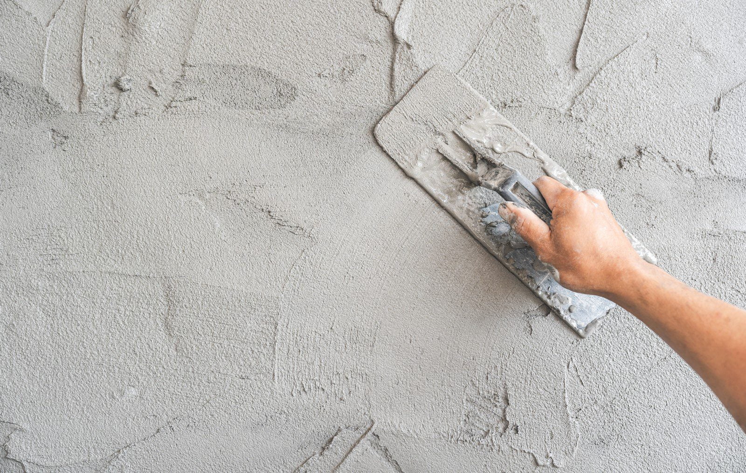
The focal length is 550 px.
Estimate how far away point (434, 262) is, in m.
0.520
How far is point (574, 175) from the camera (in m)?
0.535
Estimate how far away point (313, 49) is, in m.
0.532
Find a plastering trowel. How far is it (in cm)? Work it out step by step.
Pixel: (482, 178)
Opposite edges: (410, 91), (596, 324)
Apparent span = sqrt((596 - 410)**2 + (324 - 91)**2) = 298 px
Physical span ~ 28.5 cm
Distance = focal length * physical span / apparent span = 550 * 28.5 / 298 = 52.6 cm
